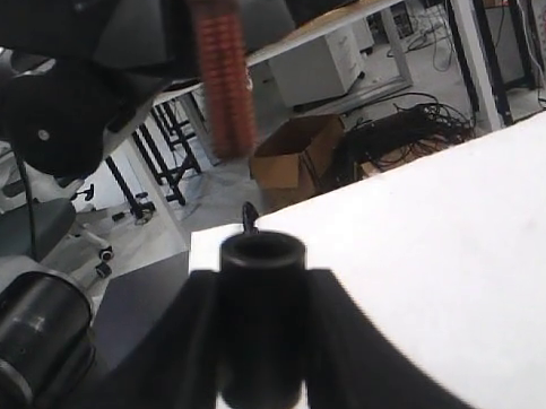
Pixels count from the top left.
Query: Compare the spot at pixel (169, 336) with the spot at pixel (278, 176): which one is closer to the camera?
Result: The spot at pixel (169, 336) is the nearer one.
Query: How far is the spot at pixel (516, 29) from me, looking through this camera? Answer in feet.
Result: Somewhere near 7.3 feet.
Query: Camera-to-spot at pixel (50, 362) range? Answer in feet.
Result: I'd say 1.3 feet.
Query: What distance is the spot at pixel (118, 408) from the camera at? Answer in feet.
Result: 0.2 feet from the camera.
Query: what is distance of the spot at pixel (66, 199) to the camera
Answer in feet.
Result: Approximately 7.4 feet.
Query: Checking: how far is the spot at pixel (222, 188) from my camera right now? Answer in feet.
Result: The camera is 9.1 feet from the spot at pixel (222, 188).
Query: The spot at pixel (66, 199) from the spot at pixel (50, 362), distance? Answer in feet.
Result: The distance is about 6.5 feet.
